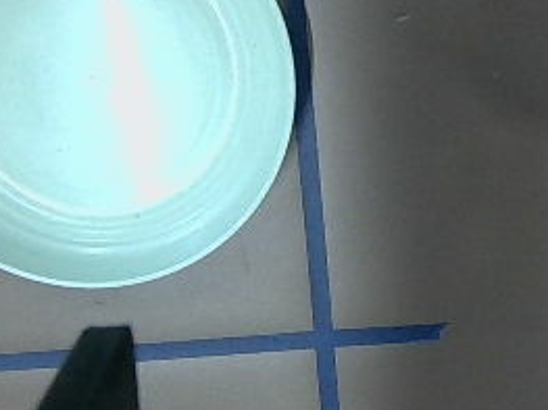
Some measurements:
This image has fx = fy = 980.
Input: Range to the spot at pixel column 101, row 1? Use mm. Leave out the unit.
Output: 459
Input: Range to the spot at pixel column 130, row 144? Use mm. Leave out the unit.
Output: 481
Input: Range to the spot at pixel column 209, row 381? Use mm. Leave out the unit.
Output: 526
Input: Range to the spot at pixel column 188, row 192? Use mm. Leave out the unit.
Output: 483
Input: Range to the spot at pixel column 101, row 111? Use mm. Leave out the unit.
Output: 477
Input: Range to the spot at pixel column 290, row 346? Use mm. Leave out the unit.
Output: 516
